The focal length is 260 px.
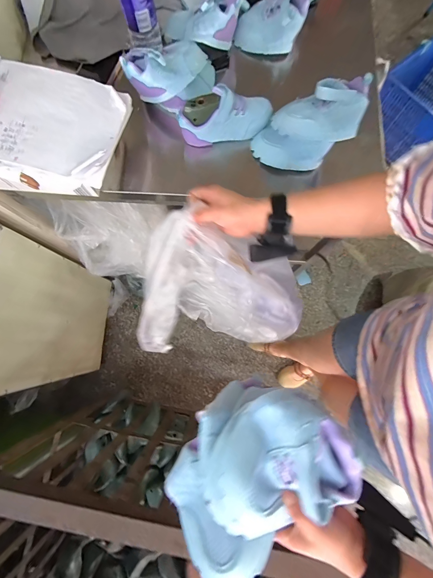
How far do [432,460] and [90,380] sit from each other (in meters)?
1.235

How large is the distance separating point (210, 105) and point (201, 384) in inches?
40.96

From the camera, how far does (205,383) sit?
117.7 cm

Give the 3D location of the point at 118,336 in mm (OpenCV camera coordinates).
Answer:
(-461, 223, 1217)

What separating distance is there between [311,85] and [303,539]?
0.962 meters

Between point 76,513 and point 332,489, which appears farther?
point 76,513

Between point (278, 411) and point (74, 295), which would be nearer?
point (278, 411)

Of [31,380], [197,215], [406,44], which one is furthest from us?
[406,44]

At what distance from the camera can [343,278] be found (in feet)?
4.158

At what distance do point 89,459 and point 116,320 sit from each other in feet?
1.827

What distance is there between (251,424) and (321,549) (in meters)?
0.150

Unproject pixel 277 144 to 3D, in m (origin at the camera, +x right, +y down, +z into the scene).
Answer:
(0.118, -0.279, 0.501)

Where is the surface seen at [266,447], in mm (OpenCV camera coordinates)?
(58, 181, 297)

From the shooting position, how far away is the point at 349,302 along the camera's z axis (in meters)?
1.243

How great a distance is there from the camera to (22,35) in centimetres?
58.7

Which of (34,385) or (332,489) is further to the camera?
(34,385)

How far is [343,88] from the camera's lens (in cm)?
43.5

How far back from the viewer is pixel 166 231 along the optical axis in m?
0.417

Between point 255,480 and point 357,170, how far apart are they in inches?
24.13

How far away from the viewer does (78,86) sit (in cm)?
45.4

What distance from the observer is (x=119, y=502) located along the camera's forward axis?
432mm

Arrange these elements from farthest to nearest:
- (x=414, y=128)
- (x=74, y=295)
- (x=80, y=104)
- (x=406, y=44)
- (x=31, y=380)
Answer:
(x=406, y=44) → (x=414, y=128) → (x=74, y=295) → (x=31, y=380) → (x=80, y=104)

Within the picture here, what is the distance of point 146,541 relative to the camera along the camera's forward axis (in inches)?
15.73
